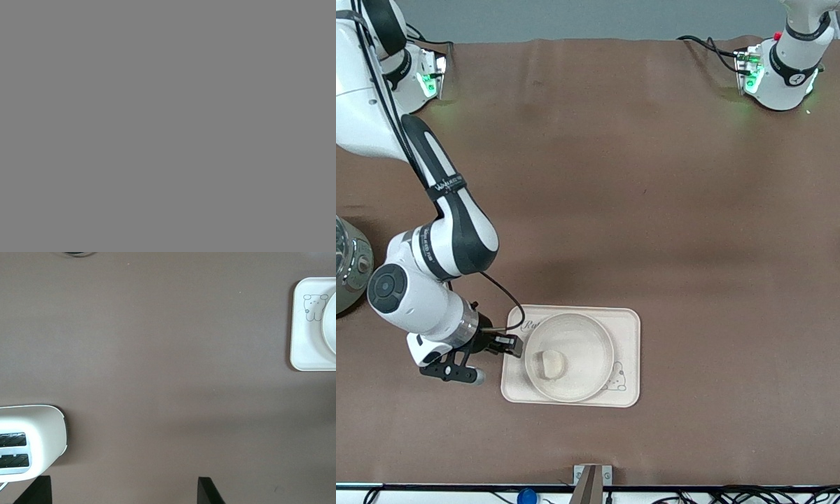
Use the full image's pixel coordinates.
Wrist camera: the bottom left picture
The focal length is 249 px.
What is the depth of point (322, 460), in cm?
63.9
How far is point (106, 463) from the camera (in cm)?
62.6
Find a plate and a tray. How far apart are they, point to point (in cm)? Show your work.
Plate: at (333, 324), depth ≈ 60.3 cm
Tray: at (304, 337), depth ≈ 60.3 cm
Offset across the image ≈ 7.7 cm
Depth offset = 60.3 − 60.3 = 0.0 cm
Total distance = √(offset across the image² + depth offset²) = √(7.7² + 0.0²) = 7.7 cm
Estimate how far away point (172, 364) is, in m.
0.61
